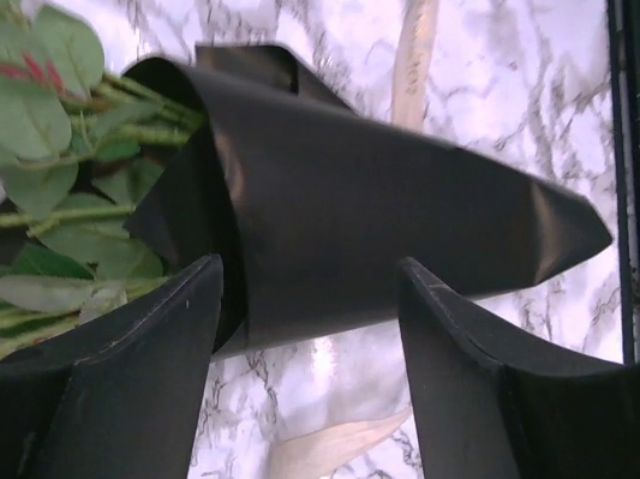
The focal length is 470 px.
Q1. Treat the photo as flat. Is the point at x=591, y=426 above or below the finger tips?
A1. below

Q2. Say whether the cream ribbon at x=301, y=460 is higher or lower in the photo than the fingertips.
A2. lower

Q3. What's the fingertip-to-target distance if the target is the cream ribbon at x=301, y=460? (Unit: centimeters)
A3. 18.6 centimeters

